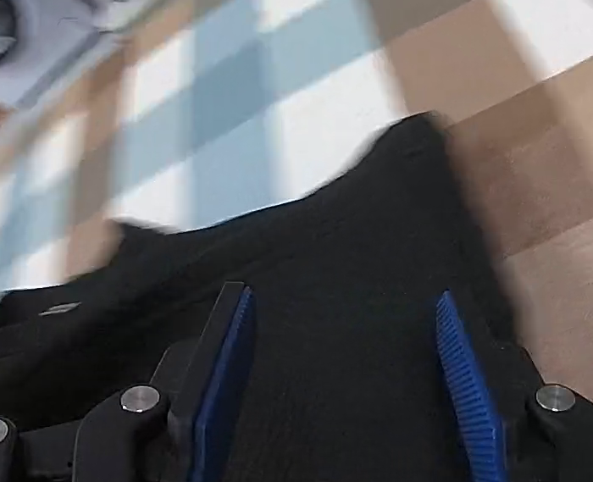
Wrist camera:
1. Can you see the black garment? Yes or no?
yes
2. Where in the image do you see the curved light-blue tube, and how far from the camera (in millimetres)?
no curved light-blue tube in view
